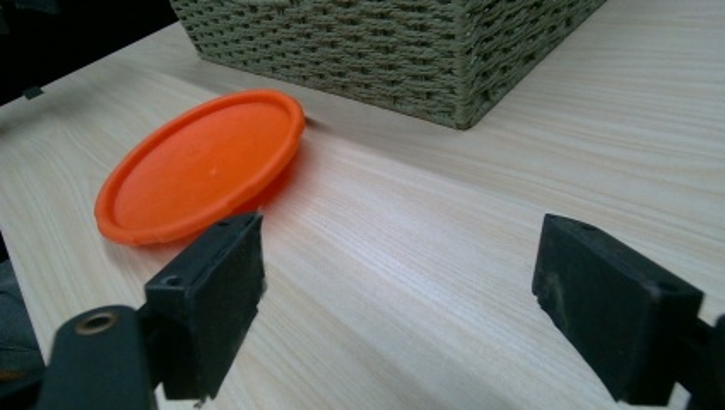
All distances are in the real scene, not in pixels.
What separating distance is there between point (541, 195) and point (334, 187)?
113mm

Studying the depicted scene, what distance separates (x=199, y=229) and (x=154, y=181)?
0.294 feet

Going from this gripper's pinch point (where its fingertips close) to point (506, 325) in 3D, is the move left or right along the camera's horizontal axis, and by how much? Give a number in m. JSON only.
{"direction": "right", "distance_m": 0.047}

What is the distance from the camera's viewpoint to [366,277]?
0.174 m

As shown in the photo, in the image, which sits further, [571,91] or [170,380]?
[571,91]

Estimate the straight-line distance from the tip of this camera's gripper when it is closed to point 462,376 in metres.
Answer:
0.065

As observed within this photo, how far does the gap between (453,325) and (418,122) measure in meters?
0.146

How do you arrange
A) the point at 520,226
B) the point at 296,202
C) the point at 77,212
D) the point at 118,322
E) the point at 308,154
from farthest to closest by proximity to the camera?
1. the point at 77,212
2. the point at 308,154
3. the point at 296,202
4. the point at 520,226
5. the point at 118,322

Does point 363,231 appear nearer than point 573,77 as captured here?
Yes

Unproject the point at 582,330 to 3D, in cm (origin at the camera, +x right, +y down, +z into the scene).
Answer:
(4.7, 2.7, 7.9)

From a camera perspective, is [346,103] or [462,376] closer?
[462,376]

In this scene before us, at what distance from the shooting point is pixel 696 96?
20.2cm

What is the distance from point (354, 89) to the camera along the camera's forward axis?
0.933 ft

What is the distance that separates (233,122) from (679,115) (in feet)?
0.929

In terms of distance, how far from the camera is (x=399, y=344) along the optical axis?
147mm

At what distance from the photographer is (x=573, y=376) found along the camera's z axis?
124 millimetres

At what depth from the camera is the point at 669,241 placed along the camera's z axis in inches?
5.85

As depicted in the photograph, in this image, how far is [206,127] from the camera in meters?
0.293

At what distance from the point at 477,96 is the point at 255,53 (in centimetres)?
22.9

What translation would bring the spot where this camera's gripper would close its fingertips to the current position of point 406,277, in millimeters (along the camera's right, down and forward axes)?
(11, 26, 56)

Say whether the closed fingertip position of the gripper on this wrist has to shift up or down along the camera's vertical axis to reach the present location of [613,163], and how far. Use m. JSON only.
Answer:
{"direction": "up", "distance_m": 0.027}

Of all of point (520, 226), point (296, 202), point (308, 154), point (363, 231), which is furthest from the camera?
point (308, 154)

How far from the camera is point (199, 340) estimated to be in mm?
65

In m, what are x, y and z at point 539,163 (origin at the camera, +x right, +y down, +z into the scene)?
(0.094, -0.022, 0.197)

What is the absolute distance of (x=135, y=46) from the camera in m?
0.585

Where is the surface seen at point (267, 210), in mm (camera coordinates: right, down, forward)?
(-57, 4, 225)

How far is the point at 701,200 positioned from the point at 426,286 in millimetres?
123
